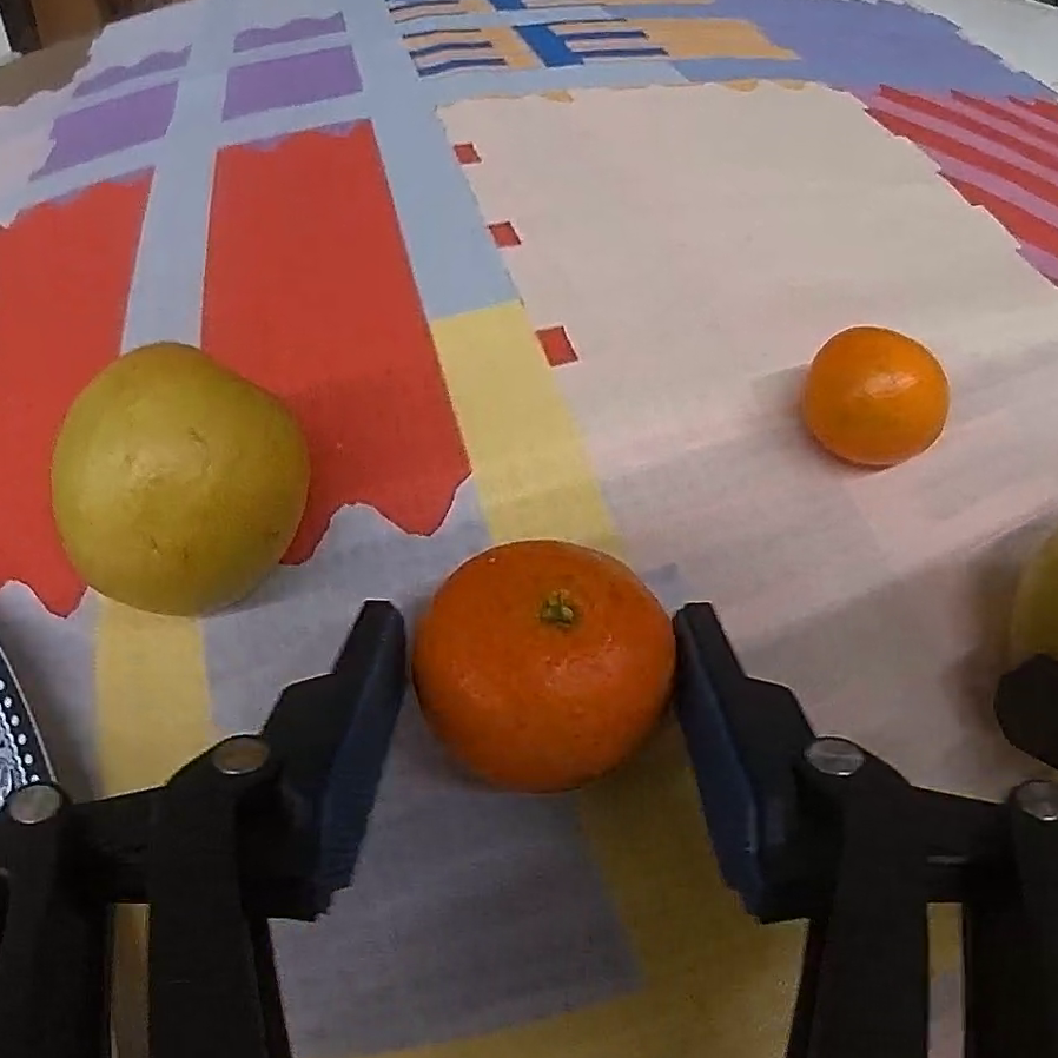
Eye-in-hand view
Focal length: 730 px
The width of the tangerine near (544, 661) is four centimetres.
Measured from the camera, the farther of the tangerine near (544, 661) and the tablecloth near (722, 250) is the tablecloth.
